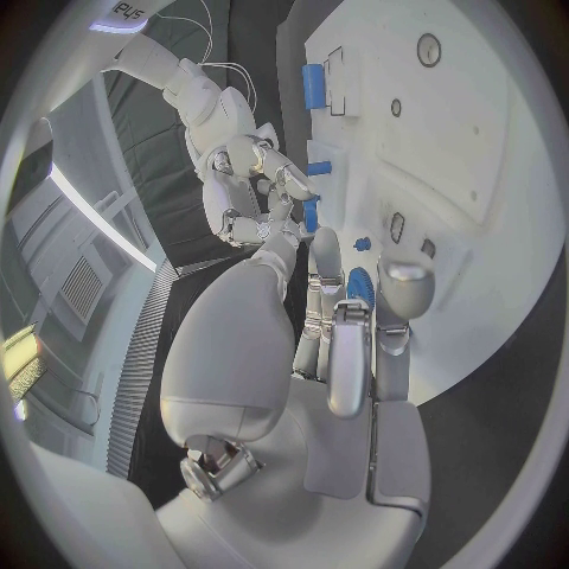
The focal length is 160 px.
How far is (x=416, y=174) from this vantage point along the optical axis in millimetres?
89

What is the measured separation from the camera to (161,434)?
671 mm

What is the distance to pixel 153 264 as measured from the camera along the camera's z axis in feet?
5.27

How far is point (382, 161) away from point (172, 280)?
1.96 metres

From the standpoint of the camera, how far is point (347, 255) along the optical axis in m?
0.26

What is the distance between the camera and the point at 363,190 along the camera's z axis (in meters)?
0.17

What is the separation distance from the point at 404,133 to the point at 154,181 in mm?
1289

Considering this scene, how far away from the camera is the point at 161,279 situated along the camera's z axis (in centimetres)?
160.3

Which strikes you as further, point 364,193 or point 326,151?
point 326,151

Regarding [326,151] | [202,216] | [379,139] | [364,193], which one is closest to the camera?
[379,139]

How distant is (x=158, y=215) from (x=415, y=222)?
1412 millimetres

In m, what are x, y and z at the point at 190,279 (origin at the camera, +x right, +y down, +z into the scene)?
(-0.943, -0.044, 1.415)

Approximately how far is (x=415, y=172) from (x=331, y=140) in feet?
0.59

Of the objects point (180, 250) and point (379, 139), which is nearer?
point (379, 139)

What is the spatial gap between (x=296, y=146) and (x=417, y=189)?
0.43m

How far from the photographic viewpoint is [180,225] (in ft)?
3.49

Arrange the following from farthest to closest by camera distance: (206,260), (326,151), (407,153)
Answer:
(206,260) → (326,151) → (407,153)

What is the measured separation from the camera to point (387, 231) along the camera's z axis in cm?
14.0

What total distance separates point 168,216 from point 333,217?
124.8 centimetres

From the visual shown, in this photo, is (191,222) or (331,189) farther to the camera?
(191,222)

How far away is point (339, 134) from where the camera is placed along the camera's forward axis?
191 mm

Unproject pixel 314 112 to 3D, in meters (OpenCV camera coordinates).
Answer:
(0.056, -0.272, 0.245)

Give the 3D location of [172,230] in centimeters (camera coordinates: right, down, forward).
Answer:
(-90.6, -34.6, 106.8)
